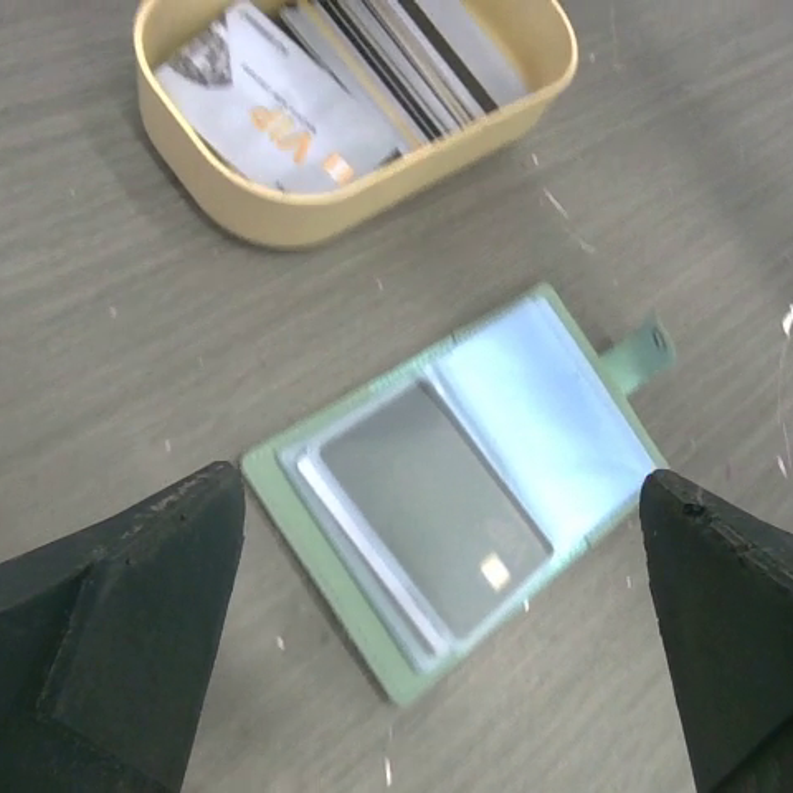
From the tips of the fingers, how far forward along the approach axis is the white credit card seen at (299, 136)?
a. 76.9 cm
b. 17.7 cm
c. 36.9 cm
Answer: b. 17.7 cm
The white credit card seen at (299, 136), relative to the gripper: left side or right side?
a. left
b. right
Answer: a. left
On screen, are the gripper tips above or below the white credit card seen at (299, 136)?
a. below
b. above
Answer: a. below
